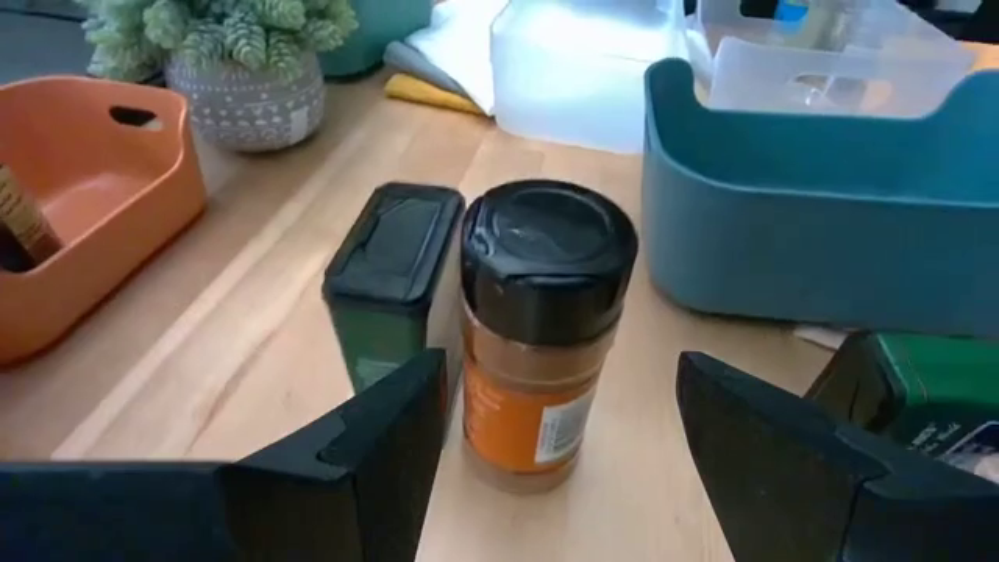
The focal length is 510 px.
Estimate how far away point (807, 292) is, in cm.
21.7
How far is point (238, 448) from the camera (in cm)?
19.5
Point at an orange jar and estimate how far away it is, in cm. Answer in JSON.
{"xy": [550, 241], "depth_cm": 12.2}
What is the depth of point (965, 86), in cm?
27.4
